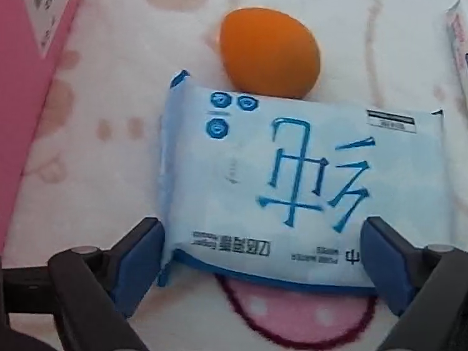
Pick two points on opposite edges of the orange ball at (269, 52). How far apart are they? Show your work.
Real size ≈ 4.3 cm
Endpoints: (219, 47), (320, 58)
Size in pixels = √((320 - 219)² + (58 - 47)²) = 102 px
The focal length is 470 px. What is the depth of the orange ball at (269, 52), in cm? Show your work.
Depth = focal length × real size / size in pixels = 470 × 4.3 / 102 = 19.8 cm
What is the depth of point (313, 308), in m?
0.154
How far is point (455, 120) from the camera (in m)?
0.212
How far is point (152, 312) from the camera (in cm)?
14.9
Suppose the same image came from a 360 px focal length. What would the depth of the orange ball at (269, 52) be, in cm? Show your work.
Depth = focal length × real size / size in pixels = 360 × 4.3 / 102 = 15.2 cm
